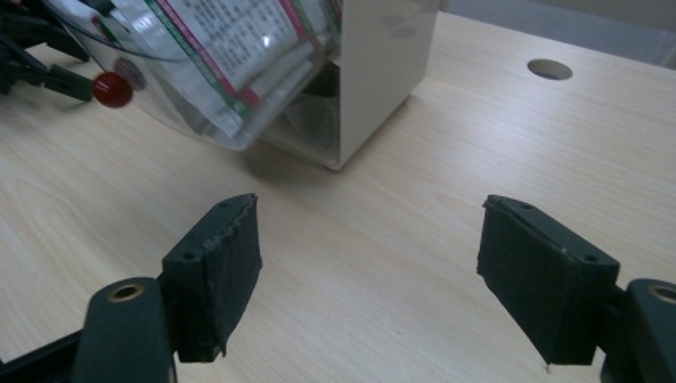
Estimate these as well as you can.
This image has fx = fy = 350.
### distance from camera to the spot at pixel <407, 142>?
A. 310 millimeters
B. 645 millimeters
A

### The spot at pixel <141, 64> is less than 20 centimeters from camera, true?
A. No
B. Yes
B

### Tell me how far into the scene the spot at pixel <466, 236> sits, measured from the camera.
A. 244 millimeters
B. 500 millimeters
A

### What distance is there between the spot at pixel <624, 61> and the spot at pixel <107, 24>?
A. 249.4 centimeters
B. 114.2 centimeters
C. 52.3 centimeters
C

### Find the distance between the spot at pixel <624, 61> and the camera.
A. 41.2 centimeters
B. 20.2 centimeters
A

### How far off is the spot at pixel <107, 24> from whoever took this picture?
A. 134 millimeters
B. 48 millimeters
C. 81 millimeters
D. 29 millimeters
A

